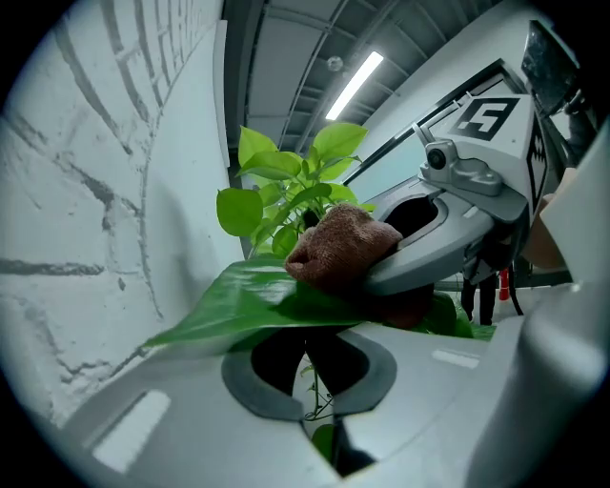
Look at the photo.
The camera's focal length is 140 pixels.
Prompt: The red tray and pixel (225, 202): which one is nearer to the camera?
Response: Not visible

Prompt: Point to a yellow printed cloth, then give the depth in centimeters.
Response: No yellow printed cloth visible

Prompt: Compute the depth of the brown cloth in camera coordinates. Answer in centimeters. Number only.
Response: 7.2

